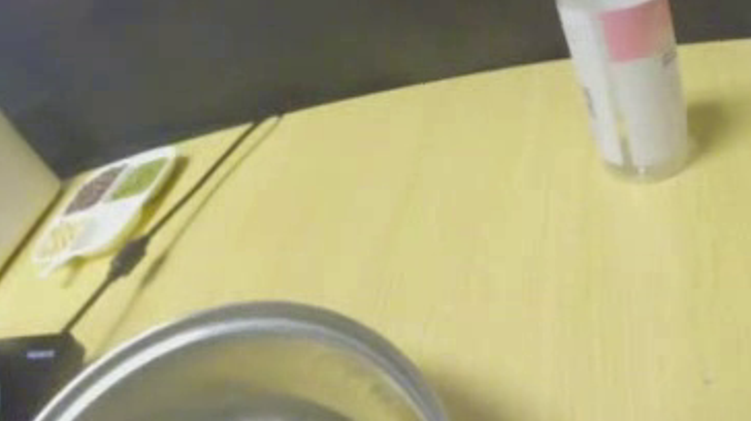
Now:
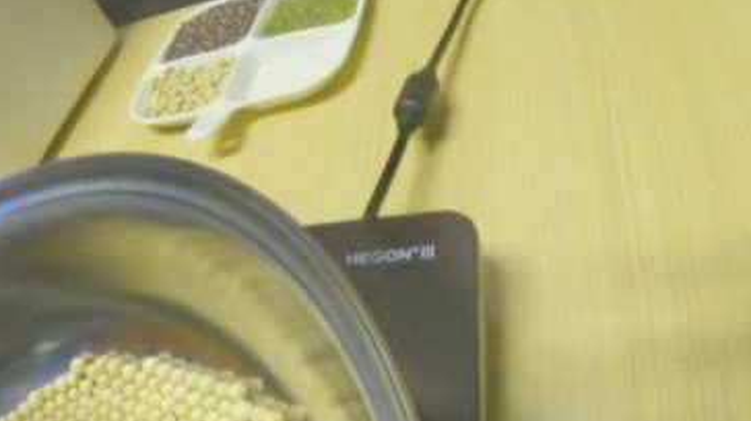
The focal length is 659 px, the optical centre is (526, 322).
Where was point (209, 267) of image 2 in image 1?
[341, 377]
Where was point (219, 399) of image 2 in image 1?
out of view
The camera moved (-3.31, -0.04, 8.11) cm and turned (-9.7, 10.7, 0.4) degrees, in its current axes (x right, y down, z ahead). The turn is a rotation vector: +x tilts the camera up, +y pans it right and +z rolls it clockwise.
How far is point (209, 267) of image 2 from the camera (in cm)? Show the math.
Same point in image 1: (341, 377)
Lens distortion: too large to triangulate
Depth: about 16.7 cm
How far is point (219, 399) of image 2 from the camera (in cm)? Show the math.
Same point in image 1: out of view, so can't triangulate
Depth: about 19.2 cm
